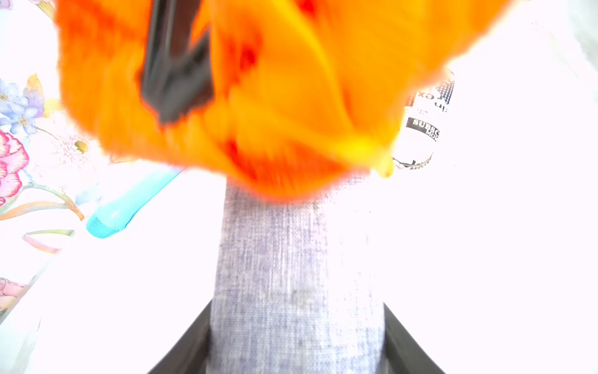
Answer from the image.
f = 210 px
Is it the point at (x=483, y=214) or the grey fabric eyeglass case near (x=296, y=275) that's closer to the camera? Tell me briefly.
the grey fabric eyeglass case near (x=296, y=275)
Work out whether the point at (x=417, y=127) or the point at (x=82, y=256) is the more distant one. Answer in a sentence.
The point at (x=82, y=256) is farther.
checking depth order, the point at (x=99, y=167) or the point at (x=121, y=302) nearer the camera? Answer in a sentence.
It's the point at (x=121, y=302).
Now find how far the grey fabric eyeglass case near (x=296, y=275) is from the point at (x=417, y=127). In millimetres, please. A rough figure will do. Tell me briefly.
Roughly 263 mm in a straight line.
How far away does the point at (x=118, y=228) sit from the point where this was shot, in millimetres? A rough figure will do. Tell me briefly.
Somewhere near 353 mm.
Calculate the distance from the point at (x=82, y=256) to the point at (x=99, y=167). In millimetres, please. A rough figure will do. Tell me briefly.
Just about 169 mm.
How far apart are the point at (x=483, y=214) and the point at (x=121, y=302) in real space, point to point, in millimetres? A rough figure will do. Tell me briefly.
Somewhere around 493 mm.
